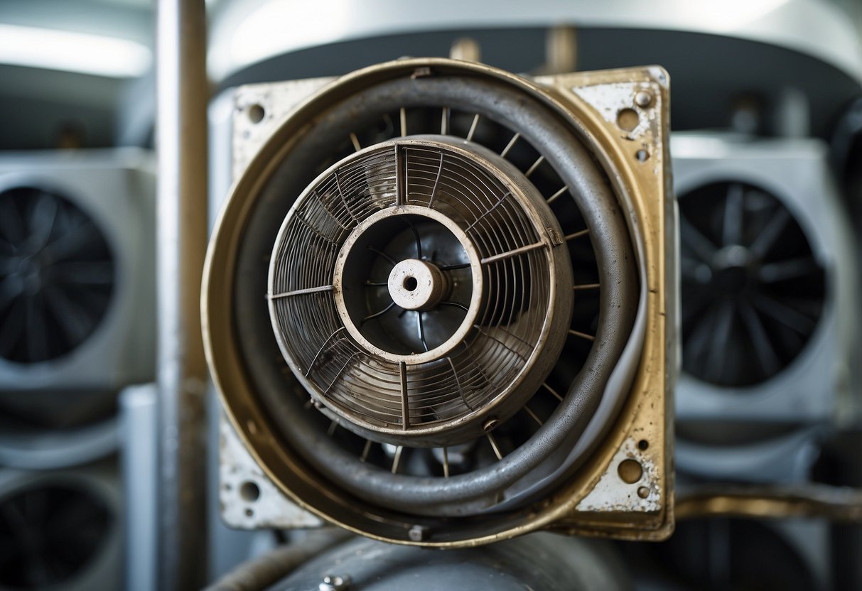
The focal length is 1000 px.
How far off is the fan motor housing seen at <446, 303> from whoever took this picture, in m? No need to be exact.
0.83 meters.

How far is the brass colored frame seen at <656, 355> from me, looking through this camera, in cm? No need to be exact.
81 centimeters.

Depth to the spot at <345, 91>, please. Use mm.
868 millimeters.

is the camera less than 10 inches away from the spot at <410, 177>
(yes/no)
No.

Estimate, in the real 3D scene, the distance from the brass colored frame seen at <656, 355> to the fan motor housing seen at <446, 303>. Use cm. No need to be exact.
18 centimeters.

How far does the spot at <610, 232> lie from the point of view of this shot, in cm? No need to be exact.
81 centimeters.

